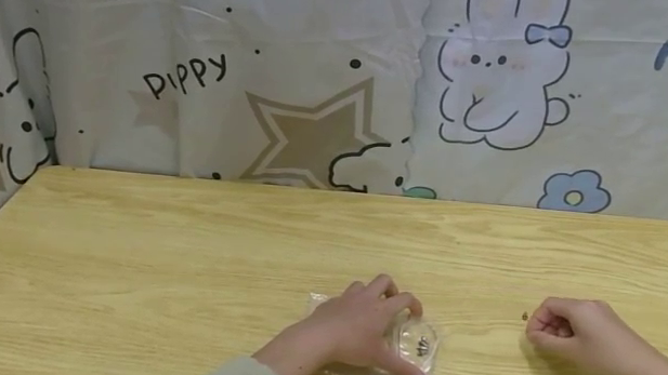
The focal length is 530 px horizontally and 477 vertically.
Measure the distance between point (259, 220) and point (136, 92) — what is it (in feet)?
0.84

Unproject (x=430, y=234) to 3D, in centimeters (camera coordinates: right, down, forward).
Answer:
(12.3, 6.6, 69.2)

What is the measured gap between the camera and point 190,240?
65.5 cm

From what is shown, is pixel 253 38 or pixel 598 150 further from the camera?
pixel 598 150

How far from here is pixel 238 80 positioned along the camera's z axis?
65.4 cm

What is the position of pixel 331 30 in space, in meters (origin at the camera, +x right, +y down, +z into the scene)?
(-0.003, -0.203, 0.601)

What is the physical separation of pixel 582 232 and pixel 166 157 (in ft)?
1.90

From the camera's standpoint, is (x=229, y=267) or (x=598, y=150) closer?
(x=229, y=267)

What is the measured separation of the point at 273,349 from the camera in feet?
1.45

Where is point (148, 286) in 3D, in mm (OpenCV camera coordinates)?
(-207, 121, 600)

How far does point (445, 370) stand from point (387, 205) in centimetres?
25.8

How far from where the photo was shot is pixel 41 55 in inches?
27.01

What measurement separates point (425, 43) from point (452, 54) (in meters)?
0.04

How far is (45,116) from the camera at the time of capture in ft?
2.45

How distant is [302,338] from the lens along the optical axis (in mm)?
458

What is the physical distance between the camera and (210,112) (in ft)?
2.25

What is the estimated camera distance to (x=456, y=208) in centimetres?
74.0

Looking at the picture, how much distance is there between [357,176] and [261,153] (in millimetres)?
137

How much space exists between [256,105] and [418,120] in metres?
0.21

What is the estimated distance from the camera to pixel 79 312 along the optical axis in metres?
0.57
